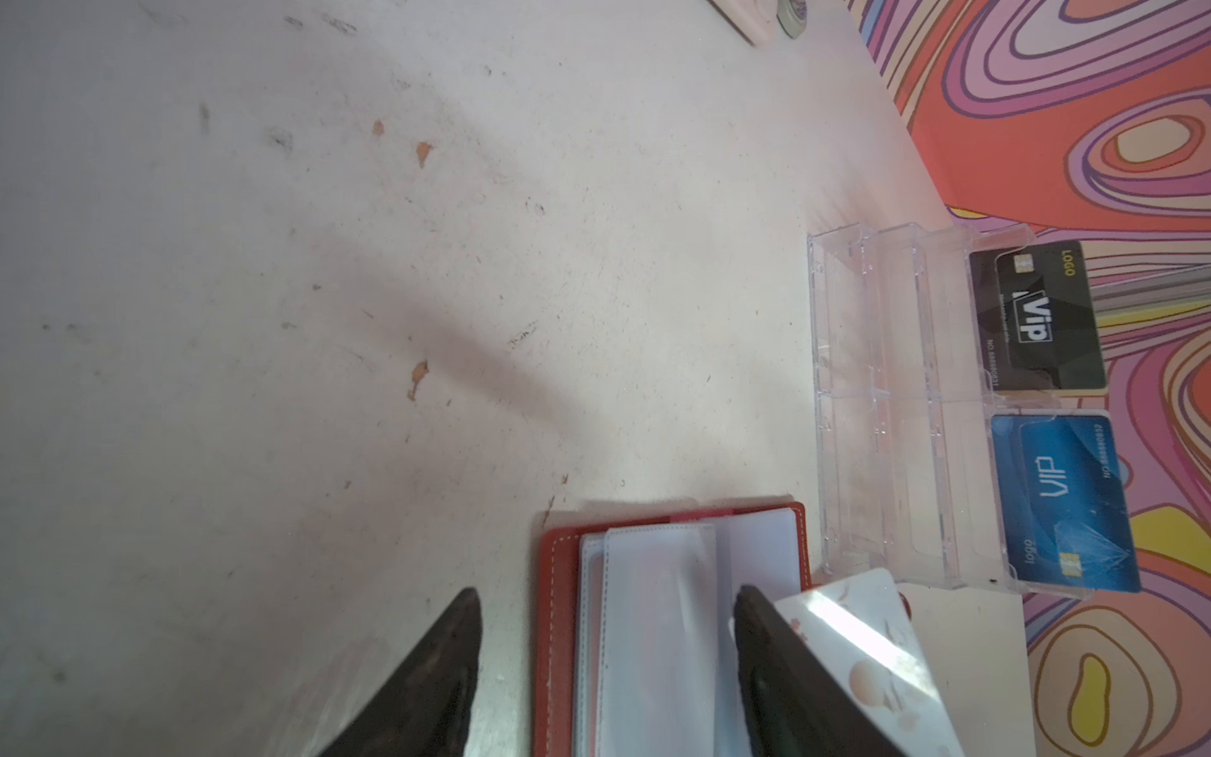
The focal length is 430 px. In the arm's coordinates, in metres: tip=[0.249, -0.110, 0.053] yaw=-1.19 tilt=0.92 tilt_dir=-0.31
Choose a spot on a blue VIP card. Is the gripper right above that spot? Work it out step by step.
Blue VIP card: at (1070, 542)
Spot straight below the gripper: (512, 578)
Offset right in the picture ≈ 0.282 m
Offset up in the picture ≈ -0.011 m, after correcting for the viewing angle (in raw pixels, the point is above the landing spot)
Picture right, in the arm's axes = (cos(yaw), sin(yaw)) = (cos(-1.19), sin(-1.19)) = (0.372, -0.928)
Picture up, in the arm's axes = (-sin(yaw), cos(yaw)) = (0.928, 0.372)
Move = offset right × picture right + offset up × picture up = 0.282 × (0.372, -0.928) + (-0.011) × (0.928, 0.372) = (0.095, -0.266) m
Goal = tip + move = (0.249, -0.110) + (0.095, -0.266) = (0.344, -0.376) m
Length of the move = √(0.095² + (-0.266)²) = 0.282 m
Lined up (within 0.02 m)? 0.282 ≥ 0.02, so no
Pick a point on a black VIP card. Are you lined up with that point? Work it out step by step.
Black VIP card: at (1041, 348)
Spot straight below the gripper: (512, 578)
Offset right in the picture ≈ 0.287 m
Offset up in the picture ≈ 0.092 m
Picture right, in the arm's axes = (cos(yaw), sin(yaw)) = (cos(-1.19), sin(-1.19)) = (0.372, -0.928)
Picture up, in the arm's axes = (-sin(yaw), cos(yaw)) = (0.928, 0.372)
Move = offset right × picture right + offset up × picture up = 0.287 × (0.372, -0.928) + 0.092 × (0.928, 0.372) = (0.192, -0.232) m
Goal = tip + move = (0.249, -0.110) + (0.192, -0.232) = (0.441, -0.342) m
Length of the move = √(0.192² + (-0.232)²) = 0.301 m
Lined up (within 0.02 m)? 0.301 ≥ 0.02, so no
